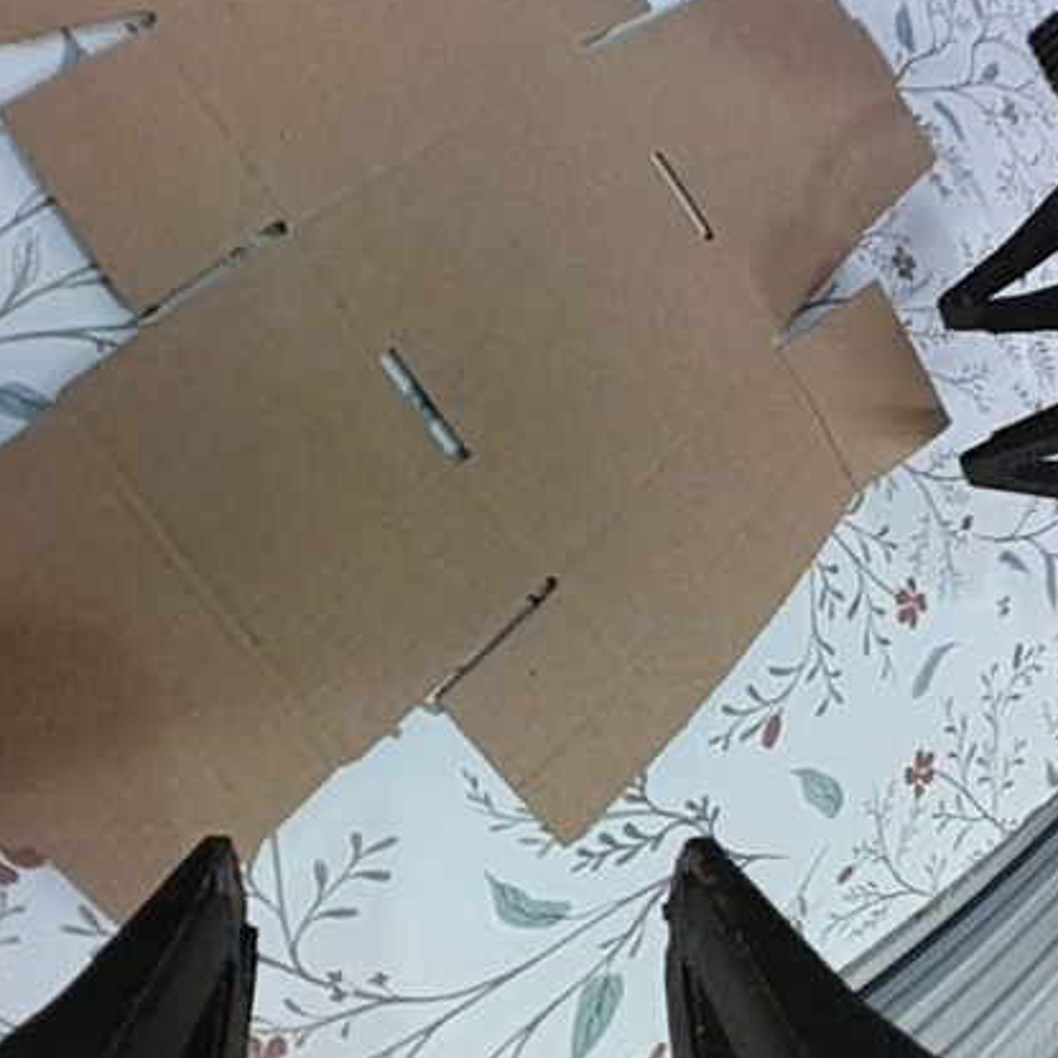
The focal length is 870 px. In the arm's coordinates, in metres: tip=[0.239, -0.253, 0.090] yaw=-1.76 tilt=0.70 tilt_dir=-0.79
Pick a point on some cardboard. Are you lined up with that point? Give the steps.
Cardboard: at (251, 546)
Where the gripper would land if lowered straight down: (276, 737)
Gap right in the image ≈ -0.006 m
Gap up in the image ≈ 0.041 m
Image right, in the arm's axes = (cos(yaw), sin(yaw)) = (cos(-1.76), sin(-1.76)) = (-0.188, -0.982)
Image up, in the arm's axes = (-sin(yaw), cos(yaw)) = (0.982, -0.188)
Move = gap right · image right + gap up · image up = -0.006 · (-0.188, -0.982) + 0.041 · (0.982, -0.188) = (0.041, -0.002) m
Goal = tip + move = (0.239, -0.253) + (0.041, -0.002) = (0.280, -0.255) m
Length of the move = √(0.041² + (-0.002)²) = 0.041 m
Lined up (within 0.02 m)? 0.041 ≥ 0.02, so no
